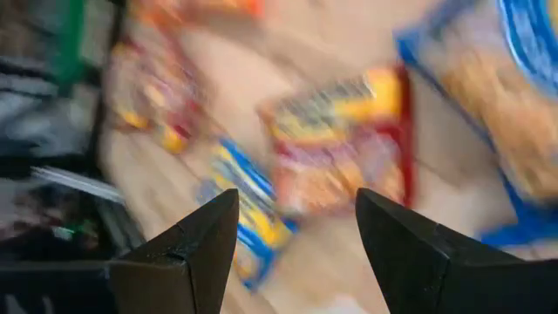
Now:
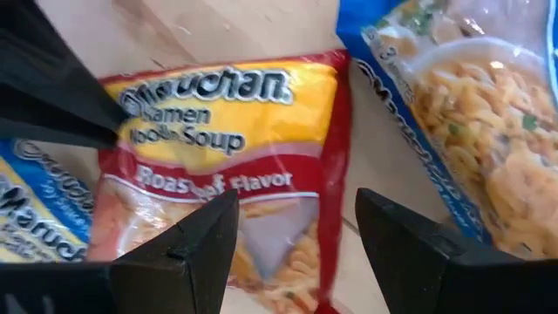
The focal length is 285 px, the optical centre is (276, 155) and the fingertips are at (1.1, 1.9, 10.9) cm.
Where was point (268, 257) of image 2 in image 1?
[371, 172]
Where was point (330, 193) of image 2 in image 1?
[404, 142]
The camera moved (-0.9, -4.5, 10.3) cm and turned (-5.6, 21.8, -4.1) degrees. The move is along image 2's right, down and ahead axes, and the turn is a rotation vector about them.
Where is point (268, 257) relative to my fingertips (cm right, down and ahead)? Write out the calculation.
Match in image 1: (371, 172)
Lens distortion: small
Corrected for the turn = (371, 172) rotated by (5.6, -21.8, 4.1) degrees = (259, 146)
Shift in y = 146 - 257 = -111 px
Pixels from centre = 146 - 155 = -9 px
Depth = (focal length · move down - pixels from centre · move ahead) / shift = (285 · (-4.5) - (-9) · 10.3) / (-111) = (-1282.5 - (-92.7)) / (-111) = -1189.8 / (-111) = 10.7 cm
Right of the camera = (x - centre x) · depth / focal length = (268 - 276) · 10.7 / 285 = -0.3 cm
Down from the camera = (y - centre y) · depth / focal length = (257 - 155) · 10.7 / 285 = 3.8 cm
Offset = (right, down, depth) - fingertips = (-0.3, 3.8, 10.7) - (1.1, 1.9, 10.9) = (-1.4, 1.9, -0.2) cm
Between the fingers? maybe
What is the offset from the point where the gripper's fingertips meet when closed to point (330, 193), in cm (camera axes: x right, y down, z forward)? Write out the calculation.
Match in image 1: (404, 142)
Lens distortion: small
Corrected for the turn = (404, 142) rotated by (5.6, -21.8, 4.1) degrees = (290, 121)
Shift in y = 121 - 193 = -72 px
Pixels from centre = 121 - 155 = -34 px
Depth = (focal length · move down - pixels from centre · move ahead) / shift = (285 · (-4.5) - (-34) · 10.3) / (-72) = (-1282.5 - (-350.2)) / (-72) = -932.3 / (-72) = 12.9 cm
Right of the camera = (x - centre x) · depth / focal length = (330 - 276) · 12.9 / 285 = 2.4 cm
Down from the camera = (y - centre y) · depth / focal length = (193 - 155) · 12.9 / 285 = 1.7 cm
Offset = (right, down, depth) - fingertips = (2.4, 1.7, 12.9) - (1.1, 1.9, 10.9) = (1.3, -0.2, 2.0) cm
Between the fingers? no
